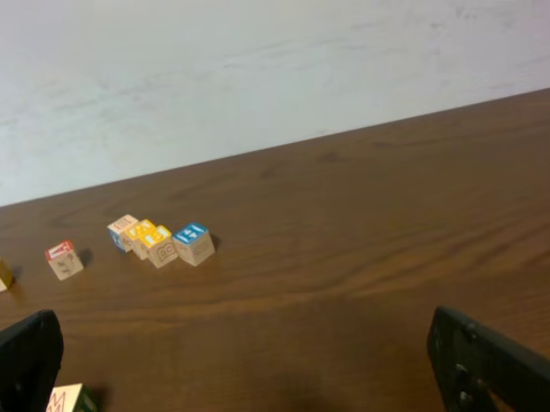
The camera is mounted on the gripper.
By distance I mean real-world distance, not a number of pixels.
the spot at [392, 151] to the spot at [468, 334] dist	468 millimeters
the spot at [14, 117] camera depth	541 millimeters
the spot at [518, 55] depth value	574 millimeters
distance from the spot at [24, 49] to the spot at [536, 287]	653 millimeters
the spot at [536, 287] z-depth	299 millimeters
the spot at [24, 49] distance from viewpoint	494 millimeters
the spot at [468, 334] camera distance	82 millimeters
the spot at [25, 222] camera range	545 millimeters
